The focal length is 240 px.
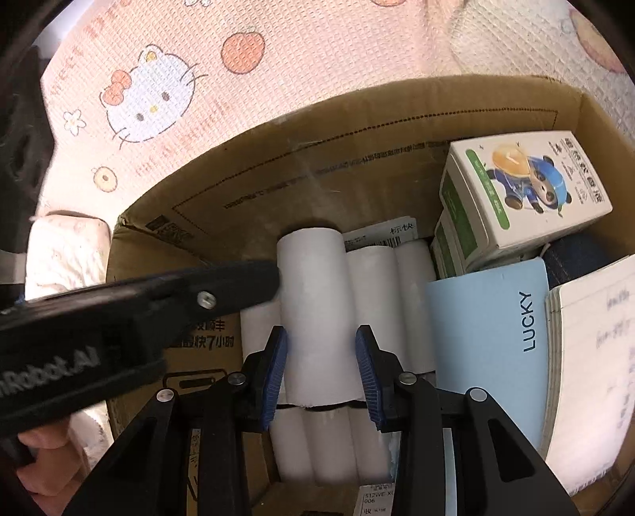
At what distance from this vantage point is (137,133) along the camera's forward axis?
0.30 m

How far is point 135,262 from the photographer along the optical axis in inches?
5.26

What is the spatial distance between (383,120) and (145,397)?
0.669 ft

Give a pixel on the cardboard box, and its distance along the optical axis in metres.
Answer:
(397, 131), 0.099 metres

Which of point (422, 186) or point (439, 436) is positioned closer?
point (439, 436)

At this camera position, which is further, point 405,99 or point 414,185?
point 414,185

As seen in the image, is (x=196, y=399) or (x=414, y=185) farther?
(x=414, y=185)

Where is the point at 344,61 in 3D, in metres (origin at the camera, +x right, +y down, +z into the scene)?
(0.037, -0.277, 0.237)

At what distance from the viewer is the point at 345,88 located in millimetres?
268

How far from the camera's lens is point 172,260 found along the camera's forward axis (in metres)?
0.17

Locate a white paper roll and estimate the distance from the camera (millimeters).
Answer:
(313, 313), 140 millimeters

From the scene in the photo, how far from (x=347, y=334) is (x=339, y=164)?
9.6cm

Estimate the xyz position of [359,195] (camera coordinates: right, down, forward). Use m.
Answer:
(0.026, -0.046, 0.145)

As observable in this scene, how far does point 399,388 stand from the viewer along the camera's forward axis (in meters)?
0.07

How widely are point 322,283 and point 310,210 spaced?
0.05m

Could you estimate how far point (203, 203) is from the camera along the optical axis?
0.15 m

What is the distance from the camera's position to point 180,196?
13.7 centimetres

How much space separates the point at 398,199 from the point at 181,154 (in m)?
0.39

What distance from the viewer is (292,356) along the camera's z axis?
0.14 meters
